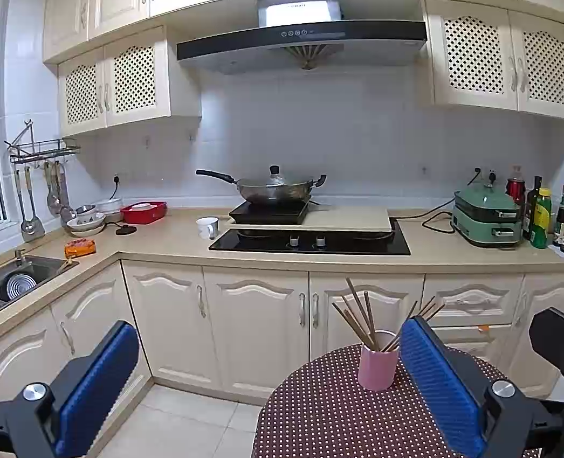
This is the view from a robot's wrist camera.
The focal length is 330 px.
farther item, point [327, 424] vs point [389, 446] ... point [327, 424]
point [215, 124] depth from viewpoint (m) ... 1.5
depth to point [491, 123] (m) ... 1.2
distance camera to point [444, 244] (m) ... 1.1
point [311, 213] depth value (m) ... 1.3
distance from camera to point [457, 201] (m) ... 1.2
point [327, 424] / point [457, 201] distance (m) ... 1.0
